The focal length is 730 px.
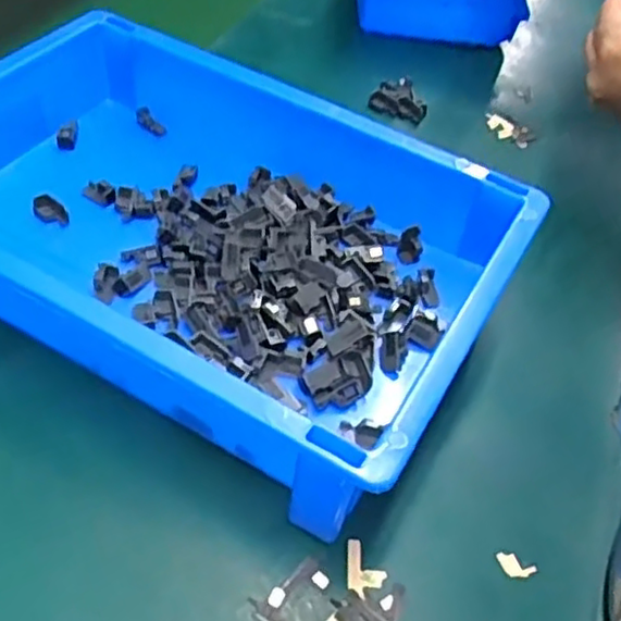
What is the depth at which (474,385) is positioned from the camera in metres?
0.399

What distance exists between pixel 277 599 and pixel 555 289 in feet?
0.867

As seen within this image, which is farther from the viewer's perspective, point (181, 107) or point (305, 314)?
point (181, 107)

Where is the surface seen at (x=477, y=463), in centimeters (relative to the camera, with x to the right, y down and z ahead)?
(8.4, 7.7, 36.7)

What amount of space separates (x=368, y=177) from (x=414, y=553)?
223 millimetres

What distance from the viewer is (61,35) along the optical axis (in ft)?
1.481

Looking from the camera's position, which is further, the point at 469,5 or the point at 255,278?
the point at 469,5

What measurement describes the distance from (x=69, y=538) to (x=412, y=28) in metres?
0.486

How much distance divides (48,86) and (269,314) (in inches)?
8.35

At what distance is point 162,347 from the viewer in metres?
0.299

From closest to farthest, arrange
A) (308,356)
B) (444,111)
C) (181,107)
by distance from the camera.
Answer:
(308,356)
(181,107)
(444,111)

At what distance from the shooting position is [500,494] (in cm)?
35.6

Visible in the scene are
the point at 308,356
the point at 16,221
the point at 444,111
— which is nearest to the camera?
the point at 308,356

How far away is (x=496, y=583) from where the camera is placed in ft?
1.068

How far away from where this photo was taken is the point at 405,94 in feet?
1.799

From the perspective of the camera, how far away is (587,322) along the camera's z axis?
442 mm

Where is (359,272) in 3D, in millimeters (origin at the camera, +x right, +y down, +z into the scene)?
(27, -21, 402)

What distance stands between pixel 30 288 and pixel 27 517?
9.7cm

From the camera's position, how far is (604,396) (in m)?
0.402

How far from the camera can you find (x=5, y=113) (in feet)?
1.402

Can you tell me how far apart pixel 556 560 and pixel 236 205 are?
10.16 inches

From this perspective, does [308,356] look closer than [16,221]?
Yes

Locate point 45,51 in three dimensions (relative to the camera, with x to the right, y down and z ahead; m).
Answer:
(-0.159, -0.155, 0.441)
